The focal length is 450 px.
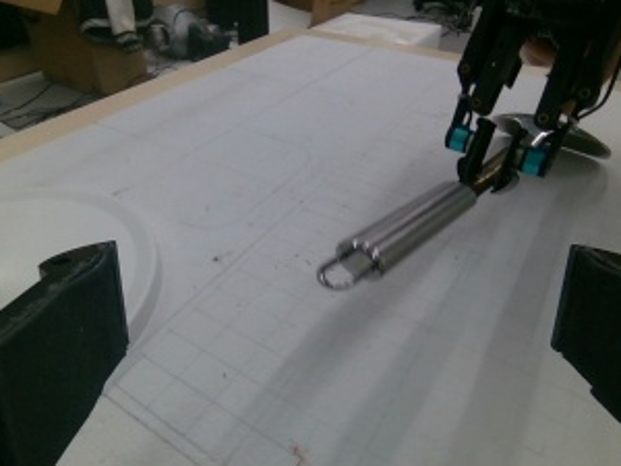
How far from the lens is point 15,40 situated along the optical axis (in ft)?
7.18

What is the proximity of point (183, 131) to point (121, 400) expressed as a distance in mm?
294

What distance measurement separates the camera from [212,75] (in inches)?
22.21

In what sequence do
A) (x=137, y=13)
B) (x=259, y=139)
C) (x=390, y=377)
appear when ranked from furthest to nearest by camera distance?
(x=137, y=13) → (x=259, y=139) → (x=390, y=377)

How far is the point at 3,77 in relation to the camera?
7.193 ft

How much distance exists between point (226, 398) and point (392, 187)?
0.22 metres

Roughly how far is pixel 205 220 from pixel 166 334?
10.4 cm

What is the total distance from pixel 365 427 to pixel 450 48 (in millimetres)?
3030

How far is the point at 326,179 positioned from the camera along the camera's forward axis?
1.207 ft

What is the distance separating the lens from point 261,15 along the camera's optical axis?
1420mm

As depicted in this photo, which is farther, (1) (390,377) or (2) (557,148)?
(2) (557,148)

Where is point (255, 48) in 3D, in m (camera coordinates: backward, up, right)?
(-0.717, 0.296, -0.089)

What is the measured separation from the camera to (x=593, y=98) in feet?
0.80

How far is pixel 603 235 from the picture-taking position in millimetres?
318

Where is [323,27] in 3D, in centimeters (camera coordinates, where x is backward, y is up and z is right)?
(-242.8, 111.0, 7.1)

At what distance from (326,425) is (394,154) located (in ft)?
0.88

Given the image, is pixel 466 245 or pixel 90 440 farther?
pixel 466 245

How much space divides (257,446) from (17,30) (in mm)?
2691

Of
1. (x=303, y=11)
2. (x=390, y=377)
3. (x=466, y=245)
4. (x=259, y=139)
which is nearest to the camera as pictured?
(x=390, y=377)

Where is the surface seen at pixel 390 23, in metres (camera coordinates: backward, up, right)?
(-2.507, 1.164, 0.441)

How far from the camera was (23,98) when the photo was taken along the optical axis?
2.06 metres

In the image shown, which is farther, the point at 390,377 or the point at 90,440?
the point at 390,377

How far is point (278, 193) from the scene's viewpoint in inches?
13.75
